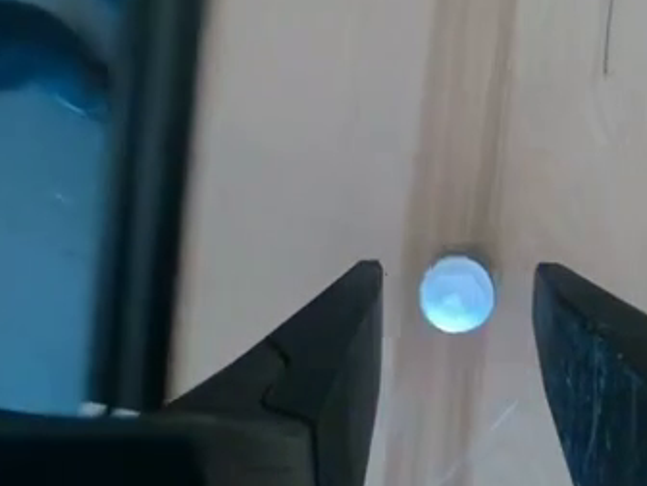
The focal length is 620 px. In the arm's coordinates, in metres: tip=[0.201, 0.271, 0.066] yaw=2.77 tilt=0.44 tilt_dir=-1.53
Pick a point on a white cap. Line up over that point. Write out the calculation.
White cap: pixel (459, 286)
Going straight down, the gripper lands at: (474, 272)
Offset right in the image ≈ -0.004 m
Offset up in the image ≈ -0.003 m
Image right, in the arm's axes = (cos(yaw), sin(yaw)) = (cos(2.77), sin(2.77)) = (-0.932, 0.363)
Image up, in the arm's axes = (-sin(yaw), cos(yaw)) = (-0.363, -0.932)
Move = offset right × image right + offset up × image up = -0.004 × (-0.932, 0.363) + (-0.003) × (-0.363, -0.932) = (0.005, 0.001) m
Target = tip + move = (0.201, 0.271) + (0.005, 0.001) = (0.206, 0.272) m
Distance to move = √(0.005² + 0.001²) = 0.005 m
Lined up before moving (within 0.02 m)? 0.005 < 0.02, so yes
